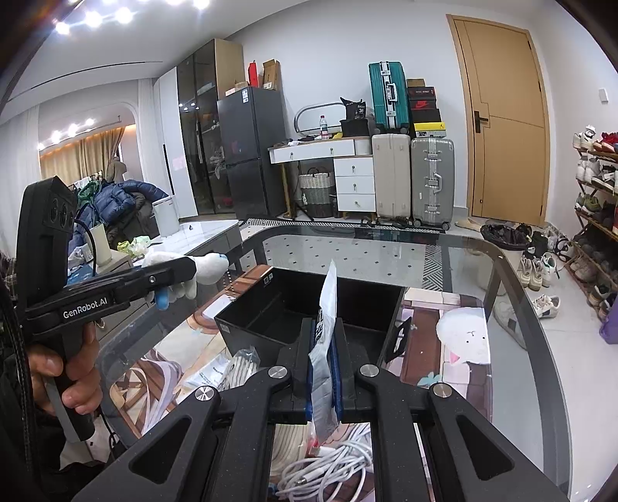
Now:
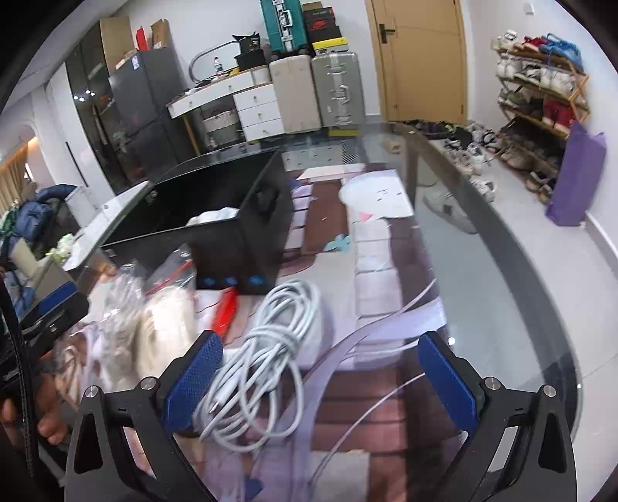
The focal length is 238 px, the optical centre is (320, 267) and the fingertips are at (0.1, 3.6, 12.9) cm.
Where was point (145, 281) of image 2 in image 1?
[259, 368]
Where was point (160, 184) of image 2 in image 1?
[277, 268]
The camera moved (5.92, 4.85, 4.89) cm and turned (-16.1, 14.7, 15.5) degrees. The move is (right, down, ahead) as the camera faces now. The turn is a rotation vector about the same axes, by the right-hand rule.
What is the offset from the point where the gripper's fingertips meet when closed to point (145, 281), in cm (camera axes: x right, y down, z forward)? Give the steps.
Match in image 1: (259, 368)
Lens distortion: too large to triangulate
Estimated depth ≈ 16.1 cm
Right of the camera ≈ -14.9 cm
Down from the camera ≈ 1.1 cm
Offset = (right, down, depth) − fingertips = (-14.9, 1.1, 16.1) − (0.1, 3.6, 12.9) = (-15.0, -2.5, 3.2) cm
Would the fingertips close on that exact spot? no
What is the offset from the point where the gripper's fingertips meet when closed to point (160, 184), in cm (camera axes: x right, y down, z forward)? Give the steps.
Match in image 1: (277, 268)
Lens distortion: too large to triangulate
Estimated depth ≈ 23.4 cm
Right of the camera ≈ -20.1 cm
Down from the camera ≈ -10.4 cm
Offset = (right, down, depth) − fingertips = (-20.1, -10.4, 23.4) − (0.1, 3.6, 12.9) = (-20.2, -14.0, 10.5) cm
Would the fingertips close on that exact spot? no
